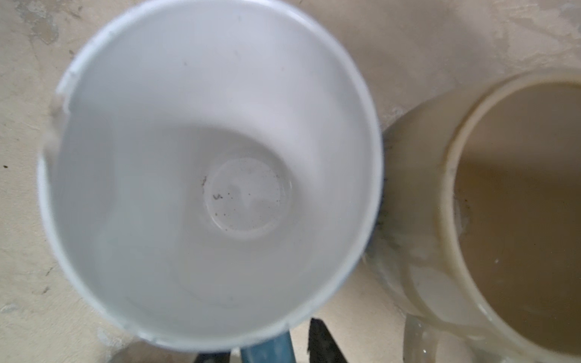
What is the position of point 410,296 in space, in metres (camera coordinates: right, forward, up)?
(0.046, 0.100, -0.042)

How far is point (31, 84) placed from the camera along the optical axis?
15.6cm

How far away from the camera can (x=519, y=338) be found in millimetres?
77

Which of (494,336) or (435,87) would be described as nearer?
(494,336)

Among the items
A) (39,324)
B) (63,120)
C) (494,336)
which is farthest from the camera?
(39,324)

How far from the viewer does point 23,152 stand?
151 millimetres

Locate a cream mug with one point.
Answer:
(539, 221)

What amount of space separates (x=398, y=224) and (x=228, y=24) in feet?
0.268

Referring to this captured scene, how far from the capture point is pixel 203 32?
71 millimetres

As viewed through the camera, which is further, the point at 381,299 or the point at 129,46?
the point at 381,299

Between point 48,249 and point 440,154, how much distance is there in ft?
0.695

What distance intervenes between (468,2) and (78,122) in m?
0.245

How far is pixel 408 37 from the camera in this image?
186mm

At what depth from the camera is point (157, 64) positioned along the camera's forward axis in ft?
0.236

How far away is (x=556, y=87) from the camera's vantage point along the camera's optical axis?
0.091 m

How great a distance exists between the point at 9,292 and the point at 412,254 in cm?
22.3

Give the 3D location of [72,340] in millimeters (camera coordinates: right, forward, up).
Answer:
(-133, 140, -91)

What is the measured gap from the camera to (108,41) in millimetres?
60
